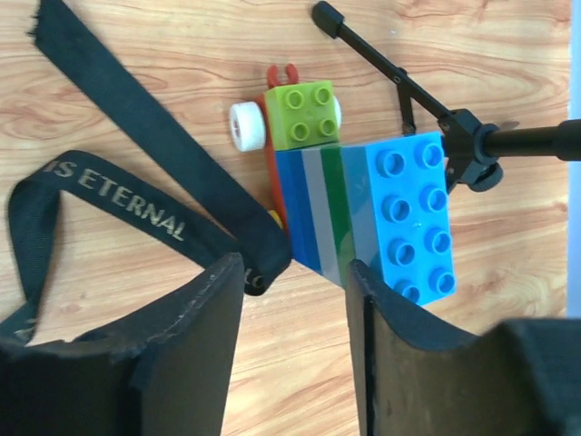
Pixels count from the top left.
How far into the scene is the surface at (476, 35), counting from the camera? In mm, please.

I'd estimate 290 millimeters.

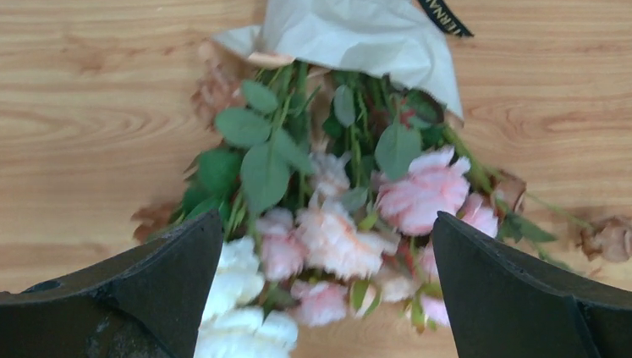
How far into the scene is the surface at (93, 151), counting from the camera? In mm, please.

I'd estimate 335 millimeters.

